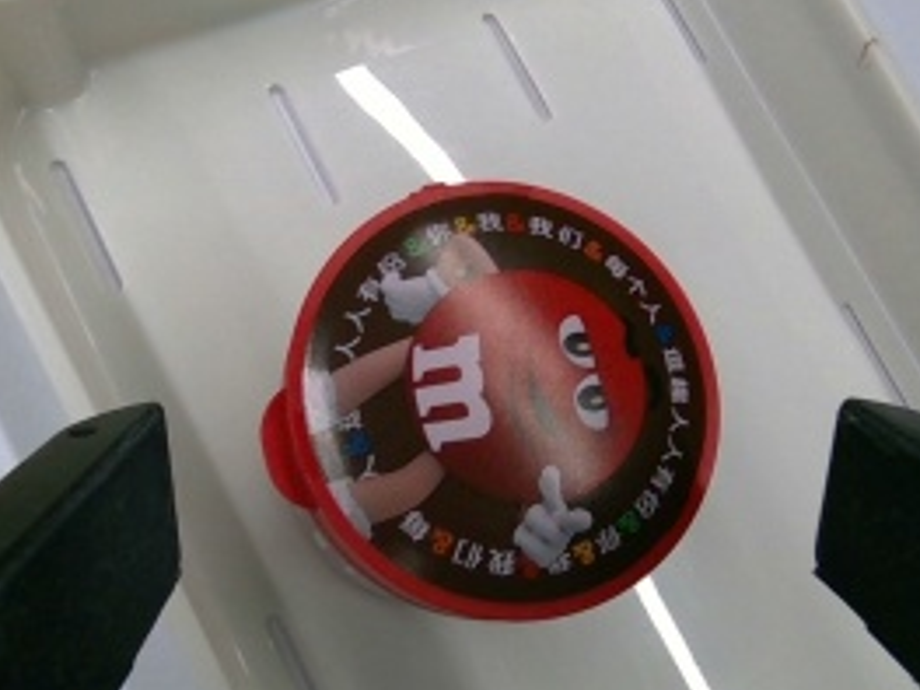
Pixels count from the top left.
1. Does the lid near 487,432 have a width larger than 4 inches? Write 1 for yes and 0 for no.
0
